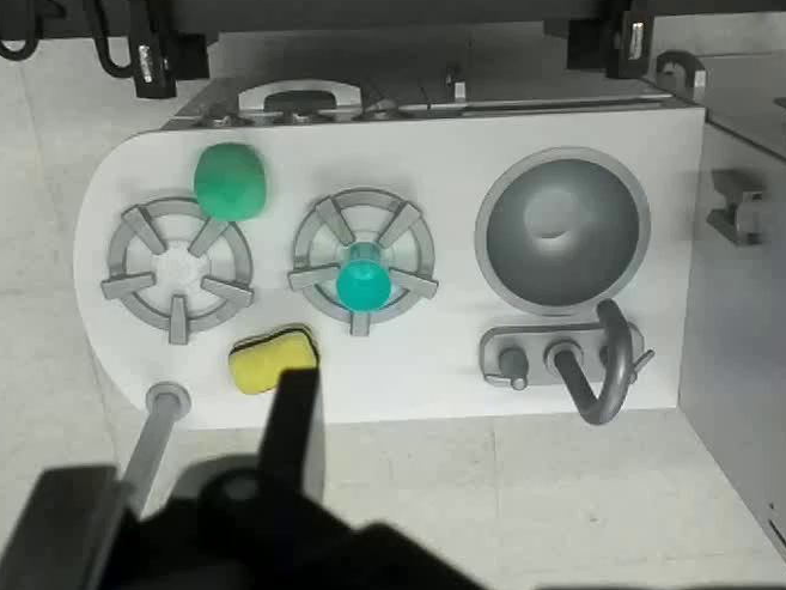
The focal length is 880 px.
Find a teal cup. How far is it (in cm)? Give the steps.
Position in the image: (364, 284)
Opposite edges: (364, 242), (364, 312)
Apparent size = 312 - 242 = 70 px
Real size ≈ 6.6 cm
Distance from the camera = focal length × real size / apparent size = 880 × 6.6 / 70 = 83.0 cm
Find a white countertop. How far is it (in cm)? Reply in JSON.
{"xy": [438, 379], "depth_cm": 87.0}
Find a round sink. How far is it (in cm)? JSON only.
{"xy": [556, 235], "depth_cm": 81.8}
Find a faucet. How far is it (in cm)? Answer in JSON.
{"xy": [619, 363], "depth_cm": 72.1}
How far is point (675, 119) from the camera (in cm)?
77.9
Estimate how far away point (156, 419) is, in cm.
84.5
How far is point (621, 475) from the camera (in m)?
1.436
